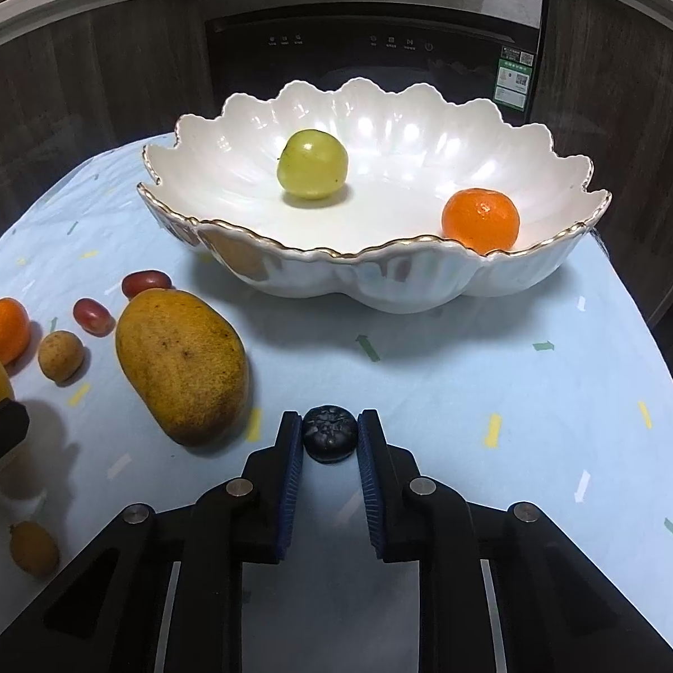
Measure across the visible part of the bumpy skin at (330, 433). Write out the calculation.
Actual size ~ 2.1 cm
Edges: (330, 405), (330, 464)
Apparent size = 464 - 405 = 59 px
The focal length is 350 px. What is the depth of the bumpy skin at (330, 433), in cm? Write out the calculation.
Depth = focal length * actual size / apparent size = 350 * 2.1 / 59 = 12.5 cm
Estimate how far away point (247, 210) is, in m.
0.22
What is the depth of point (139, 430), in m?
0.13
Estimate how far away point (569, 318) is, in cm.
16.0
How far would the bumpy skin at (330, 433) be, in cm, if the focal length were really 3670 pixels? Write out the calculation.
Depth = focal length * actual size / apparent size = 3670 * 2.1 / 59 = 130.6 cm
